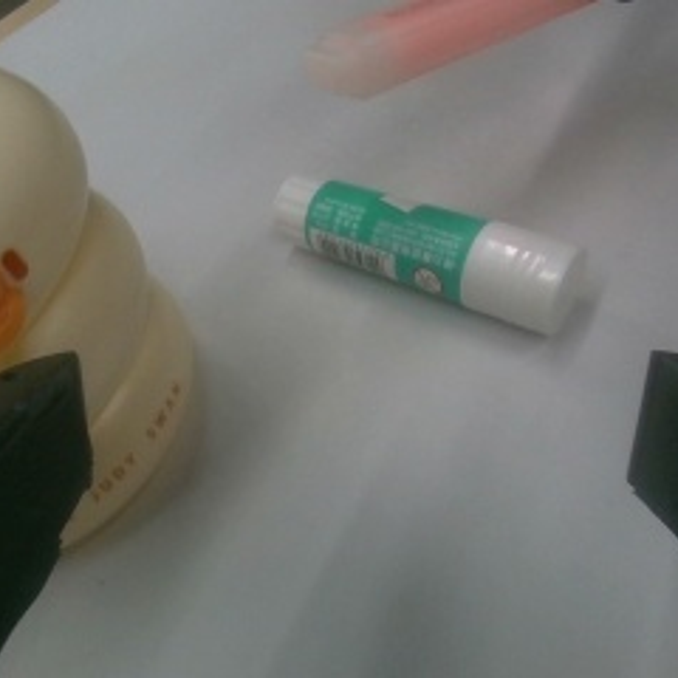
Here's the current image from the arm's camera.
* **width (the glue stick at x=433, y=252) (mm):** 25
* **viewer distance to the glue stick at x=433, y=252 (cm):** 17.4
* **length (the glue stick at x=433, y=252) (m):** 0.101
